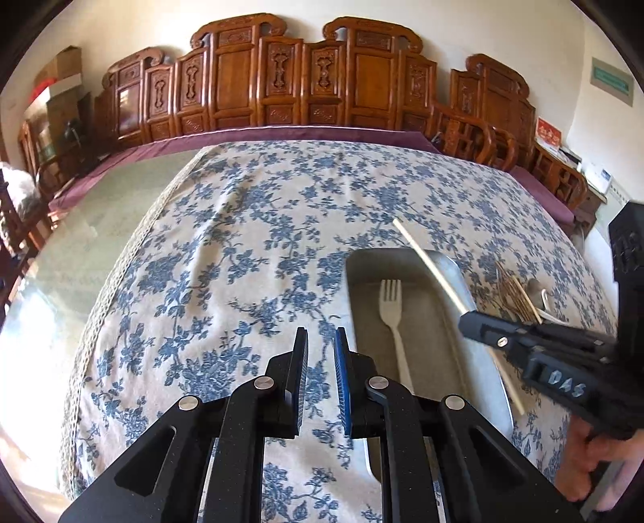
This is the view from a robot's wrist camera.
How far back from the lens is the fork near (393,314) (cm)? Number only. 24.5
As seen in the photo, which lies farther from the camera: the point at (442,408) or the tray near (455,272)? tray near (455,272)
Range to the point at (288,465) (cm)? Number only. 15.1
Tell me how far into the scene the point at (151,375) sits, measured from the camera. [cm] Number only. 18.7
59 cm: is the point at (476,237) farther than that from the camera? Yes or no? No.
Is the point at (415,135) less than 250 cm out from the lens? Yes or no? Yes.
